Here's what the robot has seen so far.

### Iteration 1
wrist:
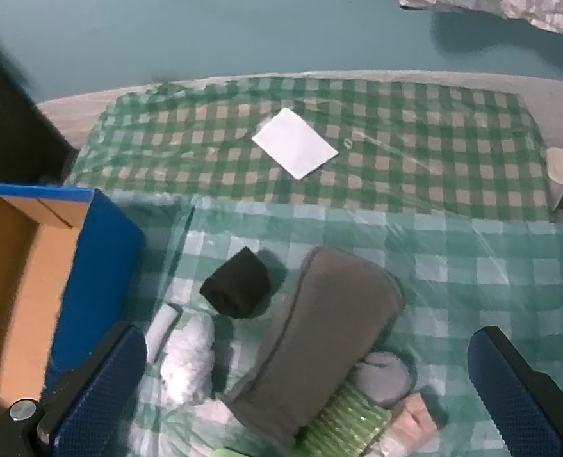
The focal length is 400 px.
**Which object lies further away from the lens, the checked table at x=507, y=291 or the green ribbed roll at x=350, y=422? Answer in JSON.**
{"value": "checked table"}

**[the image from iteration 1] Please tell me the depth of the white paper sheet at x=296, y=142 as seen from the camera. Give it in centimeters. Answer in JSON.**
{"value_cm": 89.1}

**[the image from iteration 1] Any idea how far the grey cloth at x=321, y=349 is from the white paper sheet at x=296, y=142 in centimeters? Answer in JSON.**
{"value_cm": 62.5}


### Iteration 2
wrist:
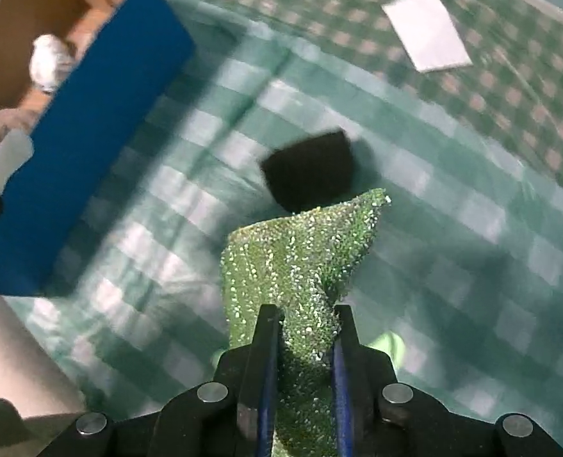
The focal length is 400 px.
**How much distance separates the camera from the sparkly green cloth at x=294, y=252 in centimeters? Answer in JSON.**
{"value_cm": 11.6}

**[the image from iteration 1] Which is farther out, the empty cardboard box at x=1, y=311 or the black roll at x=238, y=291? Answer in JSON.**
{"value": "empty cardboard box"}

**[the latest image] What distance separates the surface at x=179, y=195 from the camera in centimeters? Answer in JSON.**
{"value_cm": 33.6}

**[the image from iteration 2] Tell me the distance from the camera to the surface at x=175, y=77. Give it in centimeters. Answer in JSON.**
{"value_cm": 36.1}

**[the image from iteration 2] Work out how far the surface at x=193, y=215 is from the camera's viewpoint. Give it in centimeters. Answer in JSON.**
{"value_cm": 33.0}

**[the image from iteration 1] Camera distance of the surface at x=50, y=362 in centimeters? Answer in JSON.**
{"value_cm": 30.5}

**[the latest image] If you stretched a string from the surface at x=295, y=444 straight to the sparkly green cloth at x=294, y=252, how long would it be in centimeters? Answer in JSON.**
{"value_cm": 5.9}

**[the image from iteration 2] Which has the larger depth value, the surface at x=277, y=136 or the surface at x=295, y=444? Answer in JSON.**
{"value": "surface at x=277, y=136"}

